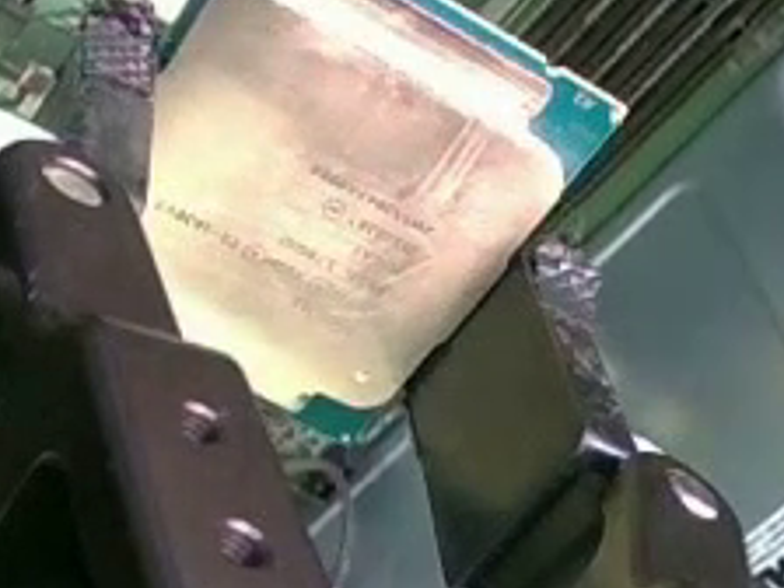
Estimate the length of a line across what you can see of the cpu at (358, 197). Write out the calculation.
True size ≈ 4.2 cm
Opposite edges: (158, 75), (492, 279)
Apparent size = √((492 − 158)² + (279 − 75)²) = 391 px
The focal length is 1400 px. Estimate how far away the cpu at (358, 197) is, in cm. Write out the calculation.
Distance = focal length × true size ÷ apparent size = 1400 × 4.2 ÷ 391 = 15.0 cm
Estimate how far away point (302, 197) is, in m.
0.143
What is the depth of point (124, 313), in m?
0.099
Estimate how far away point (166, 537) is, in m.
0.075
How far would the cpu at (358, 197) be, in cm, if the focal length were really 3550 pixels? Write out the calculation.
Distance = focal length × true size ÷ apparent size = 3550 × 4.2 ÷ 391 = 38.1 cm
